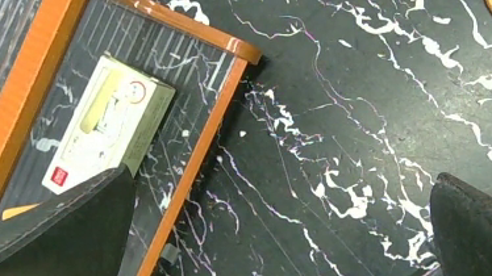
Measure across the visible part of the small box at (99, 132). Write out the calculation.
Actual size ≈ 6.1 cm
Edge pixels: (72, 119), (145, 154)
Apparent size = √((145 − 72)² + (154 − 119)²) = 81 px
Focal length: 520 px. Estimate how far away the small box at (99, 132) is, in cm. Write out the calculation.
Depth = focal length × actual size / apparent size = 520 × 6.1 / 81 = 39.2 cm
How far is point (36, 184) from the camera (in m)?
0.441
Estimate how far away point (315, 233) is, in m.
0.368
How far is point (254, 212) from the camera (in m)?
0.384
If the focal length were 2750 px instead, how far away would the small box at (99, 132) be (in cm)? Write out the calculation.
Depth = focal length × actual size / apparent size = 2750 × 6.1 / 81 = 207.1 cm
